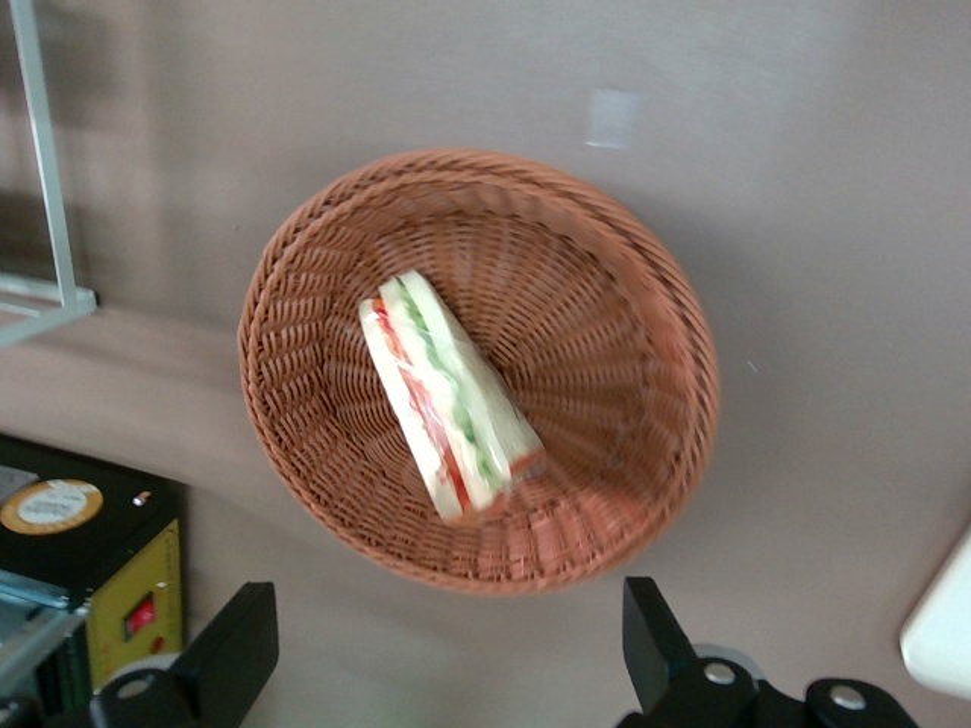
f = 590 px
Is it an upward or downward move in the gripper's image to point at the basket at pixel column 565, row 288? up
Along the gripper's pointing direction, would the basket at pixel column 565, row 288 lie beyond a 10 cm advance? Yes.
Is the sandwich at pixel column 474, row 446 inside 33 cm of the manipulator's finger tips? Yes.
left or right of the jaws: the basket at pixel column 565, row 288 right
